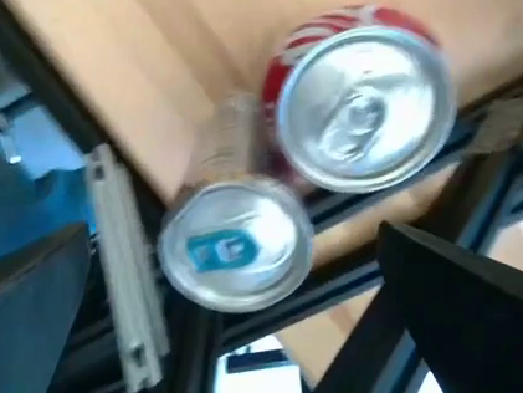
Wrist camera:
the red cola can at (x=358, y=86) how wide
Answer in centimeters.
5.7 centimeters

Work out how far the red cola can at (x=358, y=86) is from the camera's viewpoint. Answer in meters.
0.127 meters

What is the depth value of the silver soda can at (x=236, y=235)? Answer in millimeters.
138 millimeters

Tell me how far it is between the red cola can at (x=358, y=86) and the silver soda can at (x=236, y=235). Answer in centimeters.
6.3 centimeters

